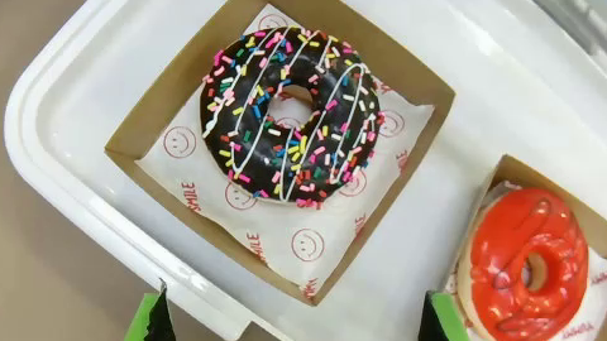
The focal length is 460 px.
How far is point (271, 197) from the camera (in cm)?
22.1
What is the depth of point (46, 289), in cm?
23.0
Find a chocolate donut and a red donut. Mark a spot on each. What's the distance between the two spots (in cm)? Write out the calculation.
Chocolate donut: pixel (281, 163), depth ~ 21.5 cm
Red donut: pixel (522, 268), depth ~ 23.1 cm
Gap in the image plane ~ 14.7 cm
Depth gap = 23.1 - 21.5 = 1.6 cm
Distance = sqrt(gap in the image plane**2 + depth gap**2) = sqrt(14.7**2 + 1.6**2) = 14.8 cm
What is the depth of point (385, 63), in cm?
24.5
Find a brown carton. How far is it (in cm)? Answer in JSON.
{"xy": [602, 235], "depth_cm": 25.5}
